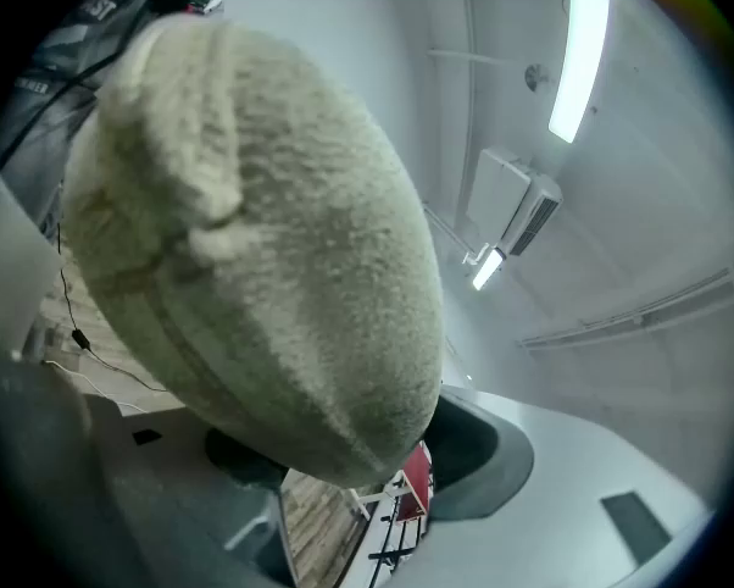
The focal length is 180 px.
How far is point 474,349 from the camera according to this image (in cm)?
412.3

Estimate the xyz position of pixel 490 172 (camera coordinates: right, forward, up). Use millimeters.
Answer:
(1222, 1437, 1201)

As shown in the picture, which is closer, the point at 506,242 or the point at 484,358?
the point at 506,242

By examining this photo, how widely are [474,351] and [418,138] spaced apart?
180.26 inches

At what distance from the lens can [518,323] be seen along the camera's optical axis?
3.389m

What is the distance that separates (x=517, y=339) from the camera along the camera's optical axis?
142.72 inches

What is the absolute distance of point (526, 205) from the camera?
133.3cm

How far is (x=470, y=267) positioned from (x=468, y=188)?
1.538m

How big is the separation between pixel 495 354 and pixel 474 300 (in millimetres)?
1449

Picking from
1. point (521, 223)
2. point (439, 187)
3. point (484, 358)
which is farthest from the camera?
point (484, 358)

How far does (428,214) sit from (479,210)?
1467 mm

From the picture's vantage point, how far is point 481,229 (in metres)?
2.142

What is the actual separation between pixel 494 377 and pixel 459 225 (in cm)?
366.3

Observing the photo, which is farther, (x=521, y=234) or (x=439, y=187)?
(x=439, y=187)

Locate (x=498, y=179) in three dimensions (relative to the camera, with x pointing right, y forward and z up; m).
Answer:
(1.281, 1.421, 1.118)

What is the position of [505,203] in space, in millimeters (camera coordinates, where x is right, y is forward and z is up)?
(1413, 1525, 932)

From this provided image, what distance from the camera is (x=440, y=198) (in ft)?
10.282

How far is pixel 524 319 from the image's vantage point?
10.235ft

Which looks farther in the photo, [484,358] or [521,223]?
[484,358]

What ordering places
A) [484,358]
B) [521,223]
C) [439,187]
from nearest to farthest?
[521,223], [439,187], [484,358]

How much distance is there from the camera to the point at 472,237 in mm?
3037

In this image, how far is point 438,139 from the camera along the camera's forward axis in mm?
2192

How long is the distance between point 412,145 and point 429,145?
1.028ft
